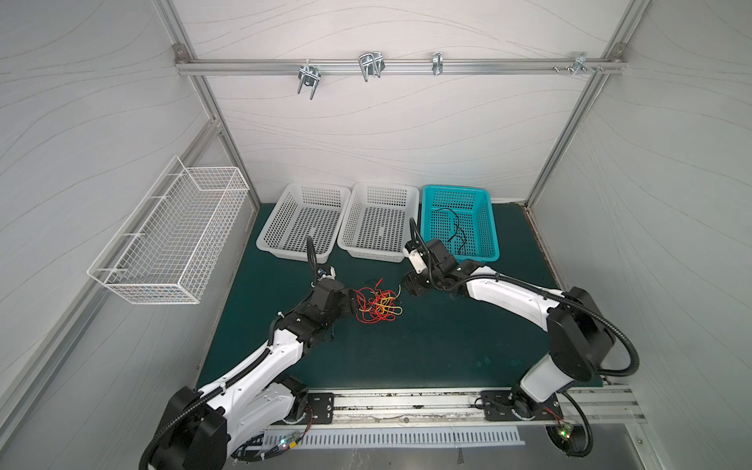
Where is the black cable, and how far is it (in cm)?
(458, 228), 115.9 cm
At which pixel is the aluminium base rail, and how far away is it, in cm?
(373, 403), 76.6 cm
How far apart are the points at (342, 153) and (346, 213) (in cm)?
22.8
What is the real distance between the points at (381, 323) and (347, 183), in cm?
58.5
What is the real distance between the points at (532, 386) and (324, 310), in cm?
48.9
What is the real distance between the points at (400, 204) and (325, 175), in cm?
33.0
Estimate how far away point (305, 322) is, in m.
0.611
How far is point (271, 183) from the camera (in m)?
1.183
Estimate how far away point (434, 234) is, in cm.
114.3
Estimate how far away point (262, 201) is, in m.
1.269
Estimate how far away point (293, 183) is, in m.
1.174
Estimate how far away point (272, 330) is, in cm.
56.6
